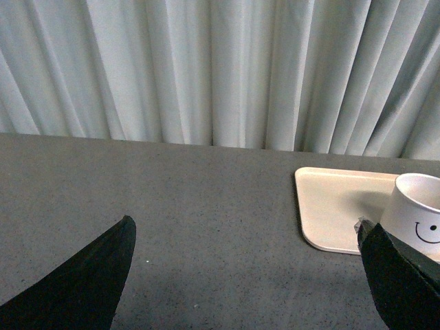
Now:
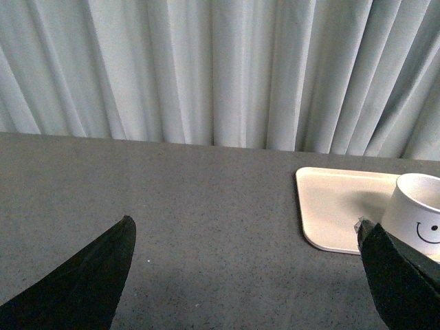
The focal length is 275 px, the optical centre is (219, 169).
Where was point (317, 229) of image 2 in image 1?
[316, 230]
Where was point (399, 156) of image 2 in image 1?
[398, 156]
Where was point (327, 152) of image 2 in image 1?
[326, 152]
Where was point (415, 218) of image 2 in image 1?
[414, 218]
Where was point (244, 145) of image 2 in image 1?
[243, 145]
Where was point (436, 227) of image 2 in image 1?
[435, 227]
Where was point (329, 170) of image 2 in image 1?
[328, 170]
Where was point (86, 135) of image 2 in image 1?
[85, 135]
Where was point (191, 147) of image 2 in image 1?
[190, 147]
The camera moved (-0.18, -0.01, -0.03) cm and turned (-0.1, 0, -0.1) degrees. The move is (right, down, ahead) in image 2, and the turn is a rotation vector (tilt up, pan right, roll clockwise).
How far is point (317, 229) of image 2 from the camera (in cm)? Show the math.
Same point in image 1: (316, 230)
Lens distortion: small
Without the rotation = (316, 230) rotated by (0.1, 0, 0.1) degrees = (316, 230)
Disparity in x = 316 - 317 = -1 px, too small to triangulate
Depth by eye ≈ 43.4 cm
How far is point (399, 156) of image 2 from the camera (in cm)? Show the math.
Same point in image 1: (398, 156)
Lens distortion: small
Without the rotation = (398, 156) rotated by (0.1, 0, 0.1) degrees = (398, 156)
Disparity in x = 398 - 399 = -1 px, too small to triangulate
Depth by eye ≈ 68.5 cm
